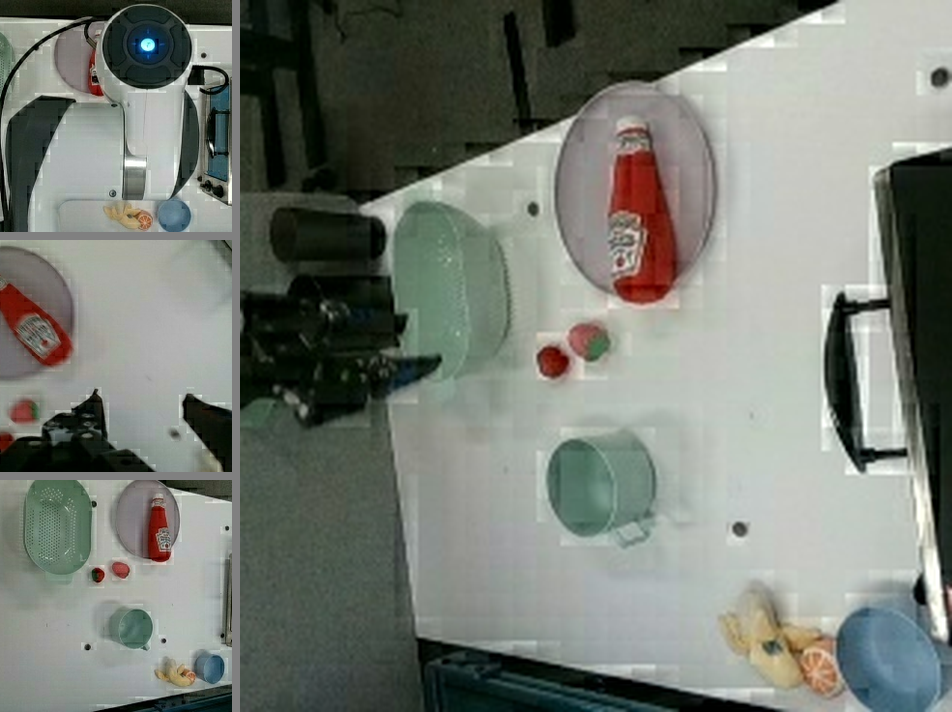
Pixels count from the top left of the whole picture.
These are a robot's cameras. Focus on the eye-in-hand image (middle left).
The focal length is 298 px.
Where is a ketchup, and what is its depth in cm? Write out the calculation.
Position in the image: (26, 327)
Edge pixels: (10, 329), (35, 304)
Apparent size = sqrt((35 - 10)^2 + (329 - 304)^2) = 35 px
True size: about 6.1 cm
Distance from the camera = focal length * true size / apparent size = 298 * 6.1 / 35 = 51.9 cm
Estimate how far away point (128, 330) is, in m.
0.563
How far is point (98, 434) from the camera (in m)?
0.111
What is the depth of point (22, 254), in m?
0.541
